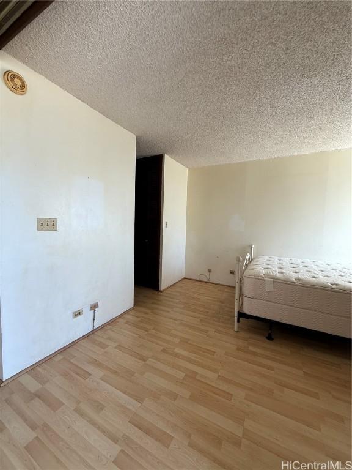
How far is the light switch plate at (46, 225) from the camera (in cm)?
156.8
